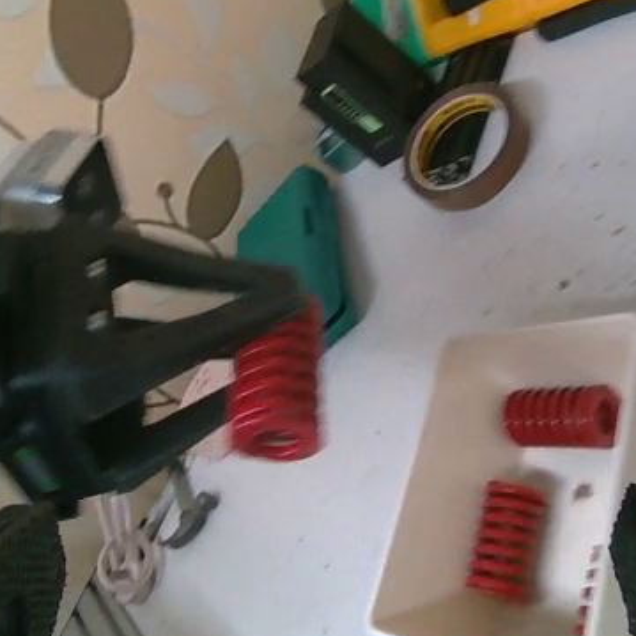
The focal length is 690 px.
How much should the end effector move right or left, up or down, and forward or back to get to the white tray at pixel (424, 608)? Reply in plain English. It needs 1.8 inches right, 7.8 inches down and 5.7 inches forward.
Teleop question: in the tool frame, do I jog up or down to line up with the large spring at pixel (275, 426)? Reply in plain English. In gripper coordinates, pointing straight at the large spring at pixel (275, 426) requires the gripper to move down.
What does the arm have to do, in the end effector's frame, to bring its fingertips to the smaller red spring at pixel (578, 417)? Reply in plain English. Using the gripper's own axes, the move from the fingertips to the smaller red spring at pixel (578, 417) is 4.6 inches right, 4.9 inches down and 7.6 inches forward.
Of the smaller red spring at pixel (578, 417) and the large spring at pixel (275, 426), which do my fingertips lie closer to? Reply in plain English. It's the large spring that's closer.
